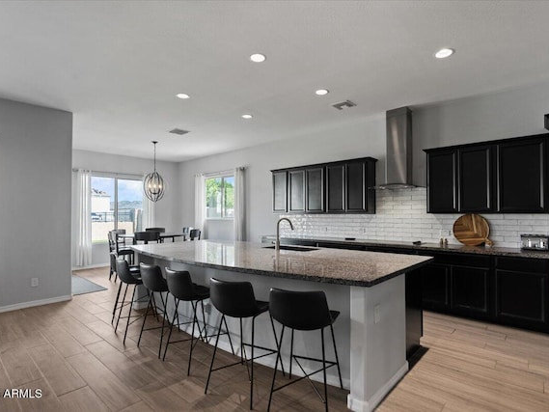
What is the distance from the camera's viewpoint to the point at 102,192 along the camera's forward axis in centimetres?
821

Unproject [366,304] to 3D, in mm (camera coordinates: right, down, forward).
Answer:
(597, 641, 2078)

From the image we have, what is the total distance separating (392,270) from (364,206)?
111 inches

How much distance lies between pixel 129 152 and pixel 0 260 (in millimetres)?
4354

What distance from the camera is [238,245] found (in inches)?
160

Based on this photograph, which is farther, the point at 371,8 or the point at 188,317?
the point at 188,317

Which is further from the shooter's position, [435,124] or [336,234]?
[336,234]

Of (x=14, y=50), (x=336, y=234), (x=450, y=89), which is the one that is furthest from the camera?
(x=336, y=234)

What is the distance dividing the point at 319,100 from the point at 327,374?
3342 mm

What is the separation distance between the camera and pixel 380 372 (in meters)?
2.27

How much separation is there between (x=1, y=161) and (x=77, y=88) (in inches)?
61.3

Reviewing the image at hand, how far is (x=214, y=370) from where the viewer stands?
8.72 ft

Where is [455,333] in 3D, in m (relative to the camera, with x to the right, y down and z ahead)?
(1.98, 1.39, 3.47)

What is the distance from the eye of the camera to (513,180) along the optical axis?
3676 millimetres

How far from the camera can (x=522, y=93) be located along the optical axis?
3862mm

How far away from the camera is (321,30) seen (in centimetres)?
270

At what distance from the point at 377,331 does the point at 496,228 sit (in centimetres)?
285

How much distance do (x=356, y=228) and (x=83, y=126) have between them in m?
5.12

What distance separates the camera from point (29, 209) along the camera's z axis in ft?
15.1

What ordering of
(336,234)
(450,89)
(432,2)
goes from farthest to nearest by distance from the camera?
(336,234) > (450,89) > (432,2)

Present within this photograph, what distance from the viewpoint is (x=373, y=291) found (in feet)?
7.16

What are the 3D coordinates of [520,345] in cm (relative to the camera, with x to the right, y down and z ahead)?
(244, 139, 313)

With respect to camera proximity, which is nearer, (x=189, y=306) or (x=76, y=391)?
(x=76, y=391)
